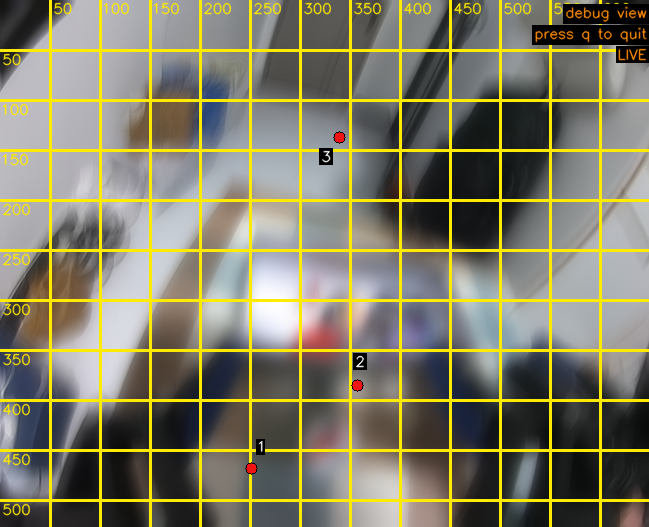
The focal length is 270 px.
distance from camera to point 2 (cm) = 20.6
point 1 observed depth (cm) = 13.9
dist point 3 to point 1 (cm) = 180.0
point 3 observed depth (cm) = 164.2
